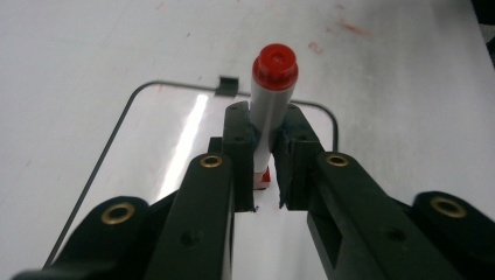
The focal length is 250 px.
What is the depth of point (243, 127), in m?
0.091
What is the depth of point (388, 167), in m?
0.173
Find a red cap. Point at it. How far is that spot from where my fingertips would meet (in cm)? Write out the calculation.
Where the fingertips would meet: pixel (258, 129), depth: about 10.8 cm
Red cap: pixel (273, 65), depth: about 7.2 cm
Ahead = object depth - fingertip depth = 7.2 - 10.8 = -3.6 cm
Right of the fingertips: about 0.3 cm
Down from the fingertips: about -1.6 cm
Total distance = sqrt(ahead^2 + right^2 + down^2) = sqrt((-3.6)^2 + 0.3^2 + (-1.6)^2) = 4.0 cm
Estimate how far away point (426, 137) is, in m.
0.183
